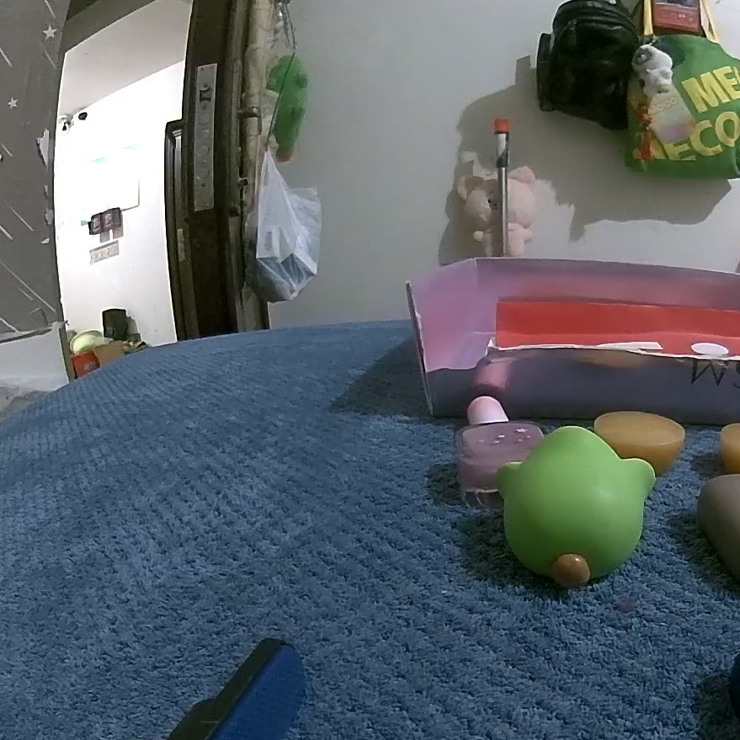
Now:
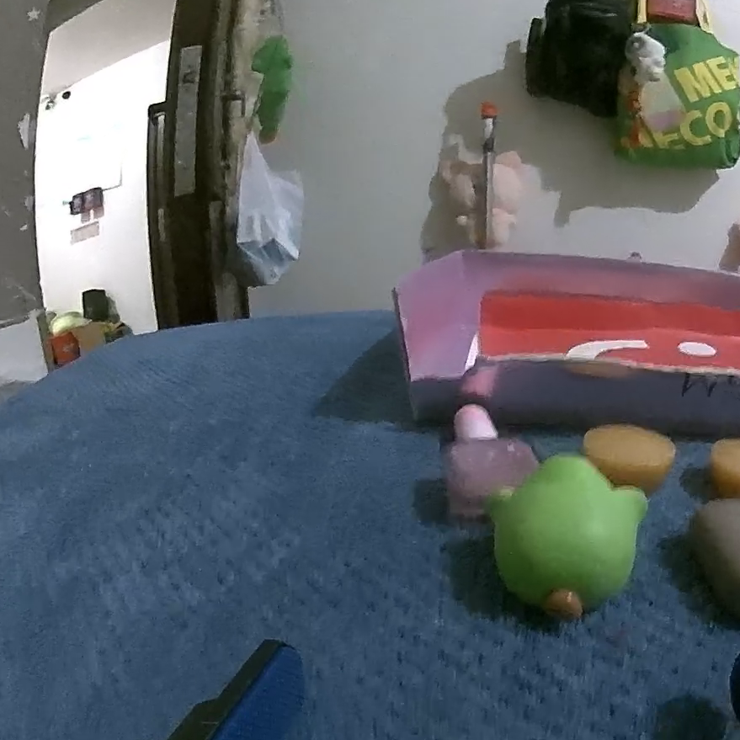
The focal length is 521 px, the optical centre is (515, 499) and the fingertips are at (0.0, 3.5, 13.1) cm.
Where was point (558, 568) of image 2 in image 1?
[566, 532]
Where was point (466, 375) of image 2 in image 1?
[479, 365]
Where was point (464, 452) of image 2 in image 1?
[476, 434]
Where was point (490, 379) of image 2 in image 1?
[503, 370]
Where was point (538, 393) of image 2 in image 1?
[550, 386]
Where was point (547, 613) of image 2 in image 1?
[555, 580]
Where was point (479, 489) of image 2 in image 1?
[490, 467]
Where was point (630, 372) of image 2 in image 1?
[640, 360]
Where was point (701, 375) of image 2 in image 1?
[709, 361]
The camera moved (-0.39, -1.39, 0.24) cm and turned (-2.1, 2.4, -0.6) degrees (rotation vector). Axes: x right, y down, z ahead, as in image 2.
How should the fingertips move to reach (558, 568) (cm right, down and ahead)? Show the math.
Match in image 1: (566, 532)
Lens distortion: small
Without the rotation = (566, 532) rotated by (2.1, -2.4, 0.6) degrees = (544, 513)
Shift in y = 513 - 568 = -55 px
Pixels from centre = 513 - 499 = 14 px
Depth = (focal length · move down - pixels from centre · move ahead) / shift = (521 · (-1.39) - 14 · 0.24) / (-55) = (-724.19 - 3.36) / (-55) = -727.55 / (-55) = 13.2 cm
Right of the camera = (x - centre x) · depth / focal length = (558 - 515) · 13.2 / 521 = 1.1 cm
Down from the camera = (y - centre y) · depth / focal length = (568 - 499) · 13.2 / 521 = 1.7 cm
Offset = (right, down, depth) - fingertips = (1.1, 1.7, 13.2) - (0.0, 3.5, 13.1) = (1.1, -1.8, 0.1) cm
Would closing now pinch that exact spot? maybe
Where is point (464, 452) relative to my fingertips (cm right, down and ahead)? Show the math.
Match in image 1: (476, 434)
Lens distortion: small
Without the rotation = (476, 434) rotated by (2.1, -2.4, 0.6) degrees = (454, 414)
Shift in y = 414 - 452 = -38 px
Pixels from centre = 414 - 499 = -85 px
Depth = (focal length · move down - pixels from centre · move ahead) / shift = (521 · (-1.39) - (-85) · 0.24) / (-38) = (-724.19 - (-20.4)) / (-38) = -703.79 / (-38) = 18.5 cm
Right of the camera = (x - centre x) · depth / focal length = (464 - 515) · 18.5 / 521 = -1.8 cm
Down from the camera = (y - centre y) · depth / focal length = (452 - 499) · 18.5 / 521 = -1.7 cm
Offset = (right, down, depth) - fingertips = (-1.8, -1.7, 18.5) - (0.0, 3.5, 13.1) = (-1.8, -5.2, 5.4) cm
Would closing now pinch that exact spot? no
